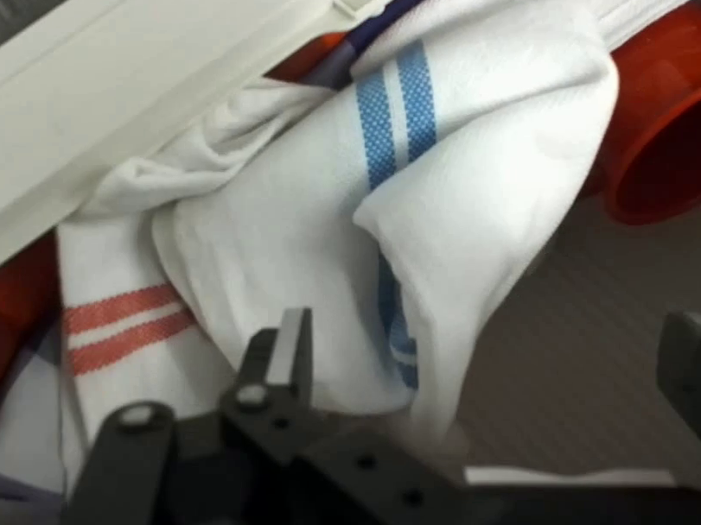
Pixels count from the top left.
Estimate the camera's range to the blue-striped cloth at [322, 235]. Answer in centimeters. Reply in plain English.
The distance from the camera to the blue-striped cloth at [322, 235] is 21.8 centimeters.

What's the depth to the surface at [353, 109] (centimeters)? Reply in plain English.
The z-distance from the camera to the surface at [353, 109] is 20.9 centimeters.

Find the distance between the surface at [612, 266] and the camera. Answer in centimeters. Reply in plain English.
The surface at [612, 266] has a depth from the camera of 46.4 centimeters.

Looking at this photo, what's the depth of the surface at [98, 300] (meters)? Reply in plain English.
The distance from the camera to the surface at [98, 300] is 0.221 meters.

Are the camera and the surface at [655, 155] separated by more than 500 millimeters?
no

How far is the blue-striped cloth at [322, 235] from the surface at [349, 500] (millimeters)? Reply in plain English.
Measured in 3D, the distance from the blue-striped cloth at [322, 235] to the surface at [349, 500] is 139 millimeters.

